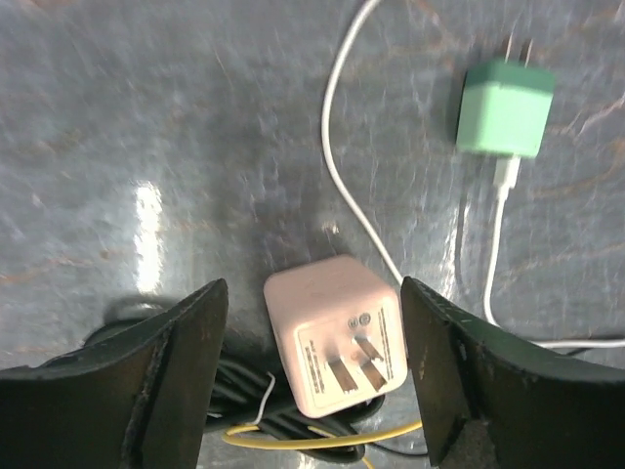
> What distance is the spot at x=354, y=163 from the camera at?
21.4 centimeters.
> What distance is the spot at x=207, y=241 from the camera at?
20.8 centimeters.
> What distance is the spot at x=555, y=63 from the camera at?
22.4 centimeters.
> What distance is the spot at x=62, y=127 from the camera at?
18.0 centimeters.
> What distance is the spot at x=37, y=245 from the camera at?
19.1 centimeters.
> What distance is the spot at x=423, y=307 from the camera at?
12.2 centimeters.
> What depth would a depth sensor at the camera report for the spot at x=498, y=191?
21.8 centimeters.
